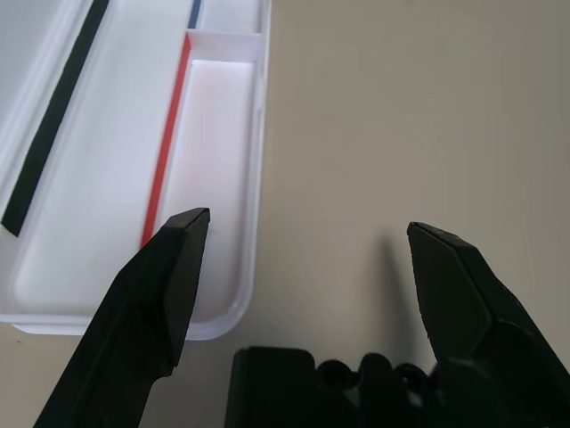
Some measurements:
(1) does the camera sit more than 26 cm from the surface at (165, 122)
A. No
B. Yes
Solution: A
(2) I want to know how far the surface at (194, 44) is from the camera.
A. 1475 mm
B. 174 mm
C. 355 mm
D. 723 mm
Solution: B
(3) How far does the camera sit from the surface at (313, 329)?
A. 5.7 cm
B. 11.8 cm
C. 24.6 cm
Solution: B
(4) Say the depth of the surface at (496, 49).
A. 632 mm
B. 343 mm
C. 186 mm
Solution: C
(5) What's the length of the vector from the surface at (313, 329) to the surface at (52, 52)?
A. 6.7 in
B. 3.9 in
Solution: A
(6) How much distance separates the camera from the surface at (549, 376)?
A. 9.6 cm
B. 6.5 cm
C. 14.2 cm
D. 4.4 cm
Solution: B
